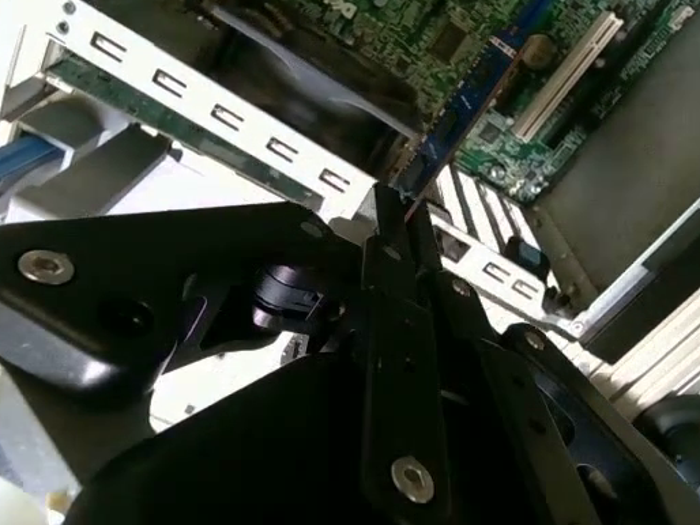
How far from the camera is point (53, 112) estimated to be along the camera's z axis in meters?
0.347

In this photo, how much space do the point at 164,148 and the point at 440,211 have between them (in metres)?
0.224

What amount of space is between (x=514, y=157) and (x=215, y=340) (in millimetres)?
298

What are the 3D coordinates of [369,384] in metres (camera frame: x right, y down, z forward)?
(0.003, 0.017, 0.075)

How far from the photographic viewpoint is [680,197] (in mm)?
249

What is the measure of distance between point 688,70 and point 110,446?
0.334m

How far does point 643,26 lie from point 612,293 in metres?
0.181

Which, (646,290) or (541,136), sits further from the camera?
(541,136)

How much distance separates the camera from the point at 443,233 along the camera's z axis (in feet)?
0.684

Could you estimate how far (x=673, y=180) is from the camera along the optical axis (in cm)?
25.8

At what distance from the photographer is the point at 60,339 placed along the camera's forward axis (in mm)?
66

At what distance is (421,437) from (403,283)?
4.3 cm

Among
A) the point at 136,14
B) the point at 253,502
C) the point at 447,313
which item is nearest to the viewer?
the point at 253,502

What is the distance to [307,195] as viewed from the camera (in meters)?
0.321

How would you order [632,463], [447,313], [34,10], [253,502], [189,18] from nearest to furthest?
1. [253,502]
2. [632,463]
3. [447,313]
4. [34,10]
5. [189,18]

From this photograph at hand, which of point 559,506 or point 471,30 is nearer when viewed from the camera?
point 559,506

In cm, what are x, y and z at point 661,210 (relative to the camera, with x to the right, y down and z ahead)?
(15.3, -2.6, 25.6)

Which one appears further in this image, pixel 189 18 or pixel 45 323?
pixel 189 18

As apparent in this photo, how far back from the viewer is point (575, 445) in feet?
0.325

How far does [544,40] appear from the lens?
308mm

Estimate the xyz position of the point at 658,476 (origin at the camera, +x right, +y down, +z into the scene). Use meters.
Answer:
(0.051, 0.035, 0.088)

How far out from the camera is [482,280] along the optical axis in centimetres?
21.7

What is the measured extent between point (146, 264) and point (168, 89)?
0.125 m
